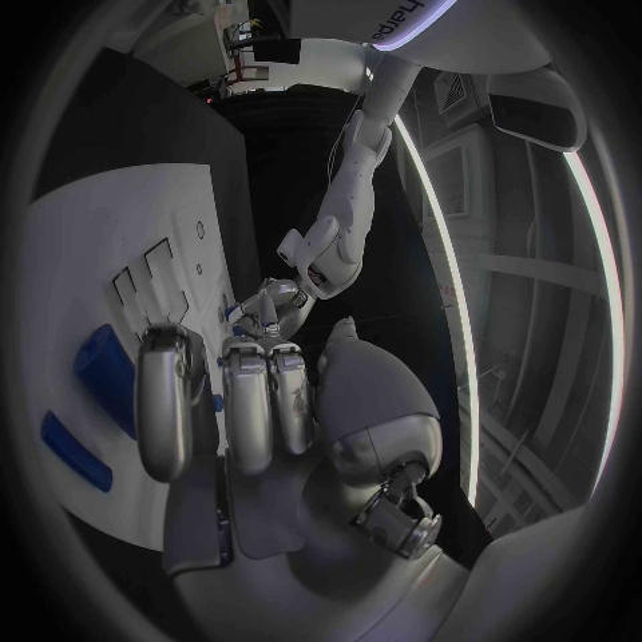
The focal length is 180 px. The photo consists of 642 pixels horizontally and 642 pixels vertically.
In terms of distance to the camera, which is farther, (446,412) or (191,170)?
(446,412)

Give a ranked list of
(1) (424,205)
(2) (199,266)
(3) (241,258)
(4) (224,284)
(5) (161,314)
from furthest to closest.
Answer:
(1) (424,205)
(3) (241,258)
(4) (224,284)
(2) (199,266)
(5) (161,314)

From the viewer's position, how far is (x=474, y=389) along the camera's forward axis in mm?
1238

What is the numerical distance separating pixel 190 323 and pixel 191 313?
0.012m

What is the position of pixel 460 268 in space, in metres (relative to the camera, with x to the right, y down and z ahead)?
(1.872, -0.548, 1.848)

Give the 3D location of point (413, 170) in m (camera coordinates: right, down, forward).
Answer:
(1.396, -1.723, 2.003)

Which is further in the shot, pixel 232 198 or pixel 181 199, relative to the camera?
pixel 232 198

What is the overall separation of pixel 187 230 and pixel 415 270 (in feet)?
3.876

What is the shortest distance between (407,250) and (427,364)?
591mm

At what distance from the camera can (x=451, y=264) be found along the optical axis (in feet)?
4.547

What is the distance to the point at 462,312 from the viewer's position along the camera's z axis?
1359 mm

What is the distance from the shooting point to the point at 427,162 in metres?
1.936

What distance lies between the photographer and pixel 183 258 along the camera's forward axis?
0.599 ft

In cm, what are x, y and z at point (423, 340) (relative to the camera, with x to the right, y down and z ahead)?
(65.2, 9.5, 98.0)

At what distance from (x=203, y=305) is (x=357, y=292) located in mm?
853

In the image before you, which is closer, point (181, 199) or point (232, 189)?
point (181, 199)

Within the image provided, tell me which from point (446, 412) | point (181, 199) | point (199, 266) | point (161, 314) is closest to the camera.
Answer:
point (161, 314)

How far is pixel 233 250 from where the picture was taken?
42.1 cm

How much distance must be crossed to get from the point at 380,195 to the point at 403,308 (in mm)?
638

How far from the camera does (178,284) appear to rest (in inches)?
6.09

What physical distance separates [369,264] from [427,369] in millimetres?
622

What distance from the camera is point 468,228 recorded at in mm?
1637

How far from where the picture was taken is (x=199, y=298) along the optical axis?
0.228 meters
